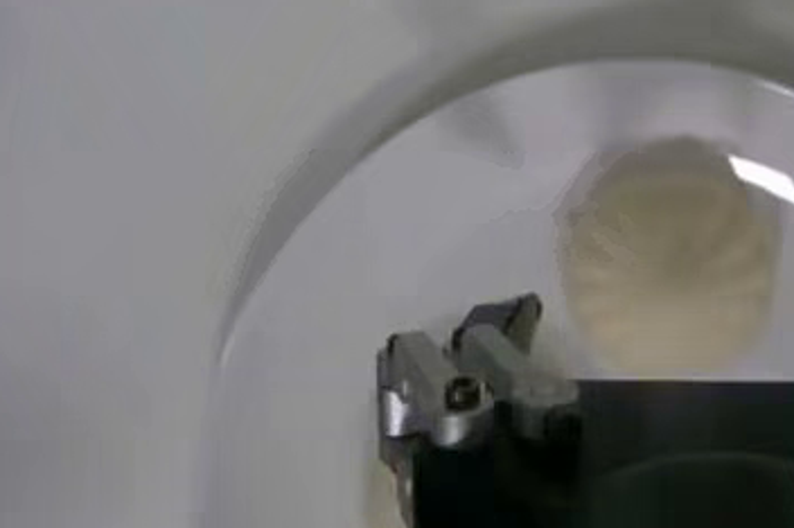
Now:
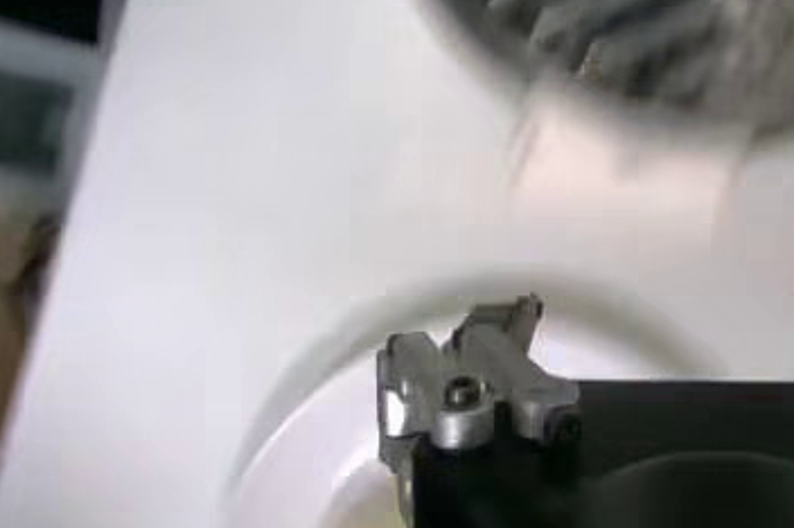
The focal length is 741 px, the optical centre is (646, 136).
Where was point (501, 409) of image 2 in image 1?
on the gripper
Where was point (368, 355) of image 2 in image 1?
[388, 153]
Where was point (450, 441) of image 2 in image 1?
on the gripper
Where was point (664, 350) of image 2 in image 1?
out of view
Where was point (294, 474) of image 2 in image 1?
[303, 354]
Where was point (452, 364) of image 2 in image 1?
on the gripper
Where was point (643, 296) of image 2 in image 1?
out of view
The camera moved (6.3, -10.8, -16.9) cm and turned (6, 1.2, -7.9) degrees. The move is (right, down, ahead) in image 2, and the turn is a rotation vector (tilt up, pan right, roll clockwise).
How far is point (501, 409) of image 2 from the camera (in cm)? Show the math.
In image 1: it moves with the camera, so can't triangulate
Depth ~ 15.4 cm
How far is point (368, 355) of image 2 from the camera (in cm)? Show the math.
In image 1: (388, 153)
Lens distortion: small
Corrected for the turn = (388, 153) rotated by (-6, -1.2, 7.9) degrees = (364, 194)
Shift in y = 194 - 355 = -161 px
Pixels from centre = 194 - 136 = 58 px
Depth = (focal length * move down - pixels from centre * move ahead) / shift = (741 * (-10.8) - 58 * (-16.9)) / (-161) = (-8002.8 - (-980.2)) / (-161) = -7022.6 / (-161) = 43.6 cm
